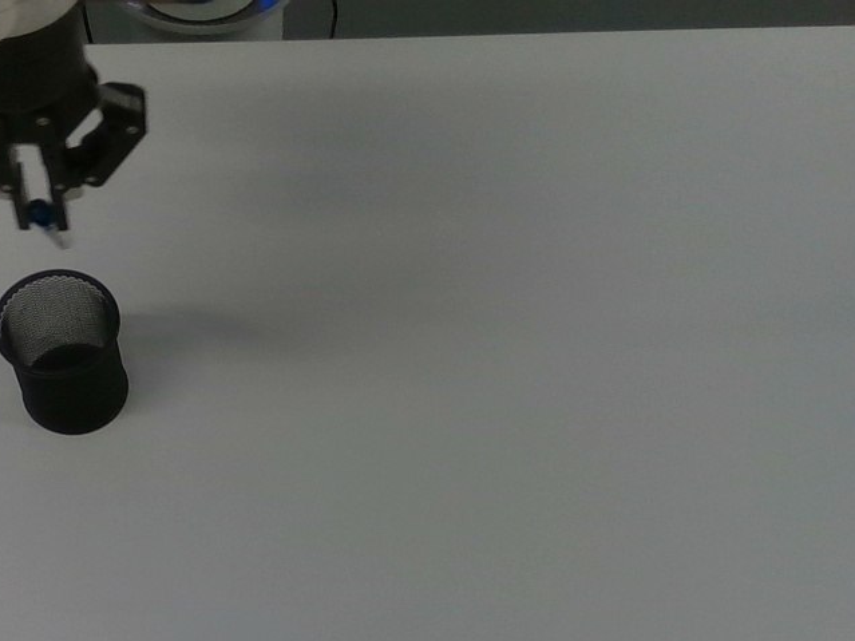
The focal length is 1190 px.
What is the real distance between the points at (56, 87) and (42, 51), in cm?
2.6
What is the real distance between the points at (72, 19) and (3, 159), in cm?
10.6
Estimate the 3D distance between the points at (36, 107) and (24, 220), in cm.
12.7
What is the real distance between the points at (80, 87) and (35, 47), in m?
0.056
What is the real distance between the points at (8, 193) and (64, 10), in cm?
15.0
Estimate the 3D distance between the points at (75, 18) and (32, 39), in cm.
2.7
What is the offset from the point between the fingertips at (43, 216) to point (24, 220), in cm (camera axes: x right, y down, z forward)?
-0.8, 0.5, -1.2
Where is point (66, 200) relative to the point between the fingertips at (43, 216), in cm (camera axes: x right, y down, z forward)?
1.8, -0.4, -2.3
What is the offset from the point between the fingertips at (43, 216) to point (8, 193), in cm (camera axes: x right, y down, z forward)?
-1.3, -0.6, -3.1
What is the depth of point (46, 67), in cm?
55.6
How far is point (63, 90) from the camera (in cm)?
57.6
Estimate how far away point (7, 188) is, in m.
0.659
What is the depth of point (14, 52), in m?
0.540
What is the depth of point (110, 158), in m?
0.645
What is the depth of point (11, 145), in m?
0.634
